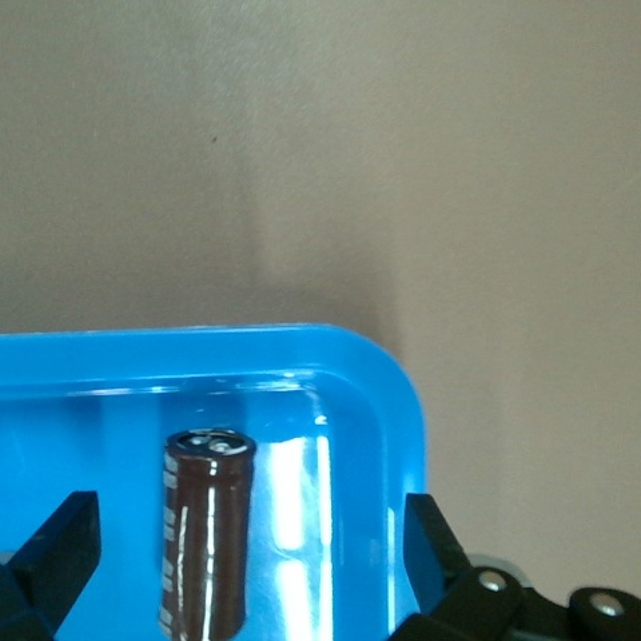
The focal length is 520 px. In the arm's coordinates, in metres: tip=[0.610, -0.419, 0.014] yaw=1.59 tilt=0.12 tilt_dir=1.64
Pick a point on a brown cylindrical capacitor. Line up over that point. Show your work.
Brown cylindrical capacitor: at (207, 461)
Where the gripper would land: (252, 521)
Error right in the picture ≈ -0.014 m
Error up in the picture ≈ 0.023 m
Picture right, in the arm's axes = (cos(yaw), sin(yaw)) = (cos(1.59), sin(1.59)) = (-0.019, 1.000)
Picture up, in the arm's axes = (-sin(yaw), cos(yaw)) = (-1.000, -0.019)
Move = error right · picture right + error up · picture up = -0.014 · (-0.019, 1.000) + 0.023 · (-1.000, -0.019) = (-0.023, -0.014) m
New position = tip + move = (0.610, -0.419) + (-0.023, -0.014) = (0.587, -0.433) m
Distance to move = √((-0.023)² + (-0.014)²) = 0.027 m
Lined up to begin with (within 0.02 m)? 0.027 ≥ 0.02, so no
